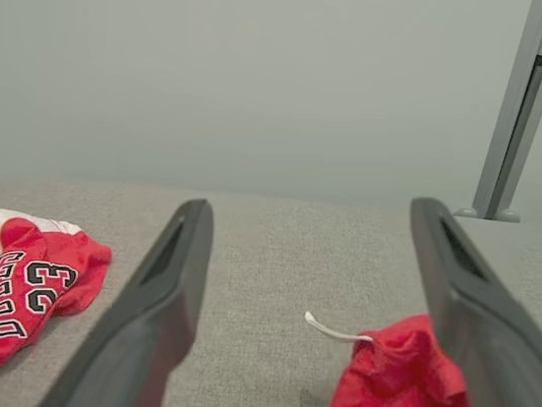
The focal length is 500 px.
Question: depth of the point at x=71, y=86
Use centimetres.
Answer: Its depth is about 69.1 cm.

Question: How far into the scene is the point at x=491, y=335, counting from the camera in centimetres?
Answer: The point at x=491, y=335 sits about 7.1 cm away.

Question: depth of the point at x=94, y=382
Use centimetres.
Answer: The point at x=94, y=382 sits about 6.9 cm away.

